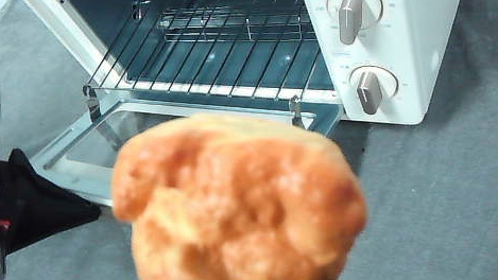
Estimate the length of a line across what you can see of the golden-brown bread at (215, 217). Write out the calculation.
Real size ≈ 4.7 cm
Edge pixels: (113, 169), (337, 276)
Size in pixels = √((337 - 113)² + (276 - 169)²) = 248 px
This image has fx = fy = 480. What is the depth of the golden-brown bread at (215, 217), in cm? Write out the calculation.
Distance from the camera = focal length × real size / size in pixels = 480 × 4.7 / 248 = 9.1 cm
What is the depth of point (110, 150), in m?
0.517
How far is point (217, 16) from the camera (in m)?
0.578
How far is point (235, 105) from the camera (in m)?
0.474
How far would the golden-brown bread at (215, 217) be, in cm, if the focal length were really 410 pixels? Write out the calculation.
Distance from the camera = focal length × real size / size in pixels = 410 × 4.7 / 248 = 7.8 cm
